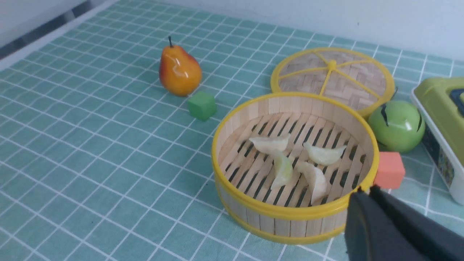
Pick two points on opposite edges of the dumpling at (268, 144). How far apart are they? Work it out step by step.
Real size: about 4.8 cm
Edge pixels: (254, 146), (287, 142)
Size in pixels = sqrt((287 - 254)^2 + (146 - 142)^2) = 33 px
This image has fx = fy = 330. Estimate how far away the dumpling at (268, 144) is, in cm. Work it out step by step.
Distance = focal length * real size / size in pixels = 330 * 4.8 / 33 = 48.0 cm
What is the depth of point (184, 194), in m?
0.479
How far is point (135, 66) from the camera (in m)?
0.742
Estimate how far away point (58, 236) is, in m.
0.447
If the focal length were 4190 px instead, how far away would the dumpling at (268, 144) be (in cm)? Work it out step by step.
Distance = focal length * real size / size in pixels = 4190 * 4.8 / 33 = 609.5 cm
